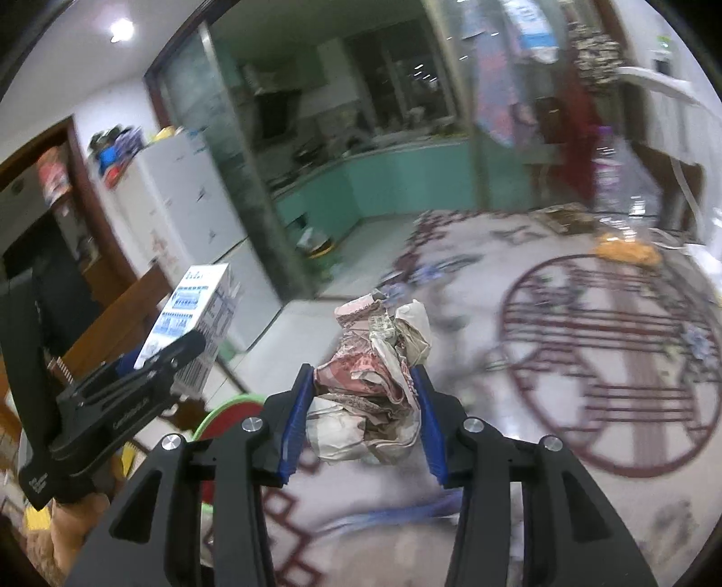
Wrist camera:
Input: Tell which is farther away: the point at x=203, y=138 or the point at x=461, y=75.
[a] the point at x=203, y=138 [b] the point at x=461, y=75
Output: a
Input: How far is the point at x=591, y=230 away from the point at x=150, y=144?
[a] 659 centimetres [b] 186 centimetres [c] 350 centimetres [d] 99 centimetres
Output: b
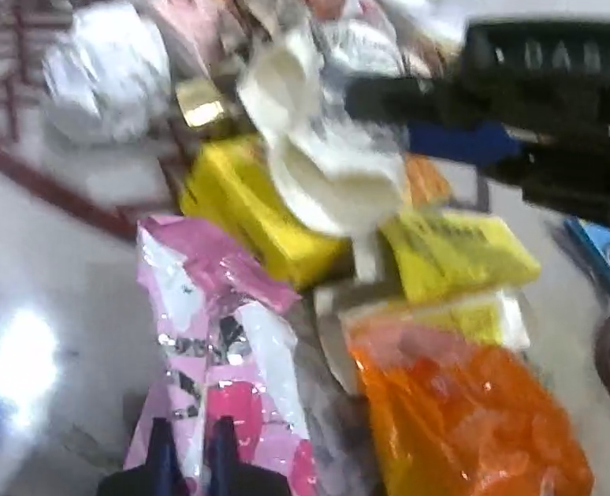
Input: Tell which is farther away: the point at x=473, y=51 or the point at x=461, y=320.
[a] the point at x=473, y=51 [b] the point at x=461, y=320
Output: b
Input: How far is the point at x=123, y=33 away from the point at x=397, y=65?
[a] 12 centimetres [b] 43 centimetres [c] 28 centimetres [d] 18 centimetres
Output: a
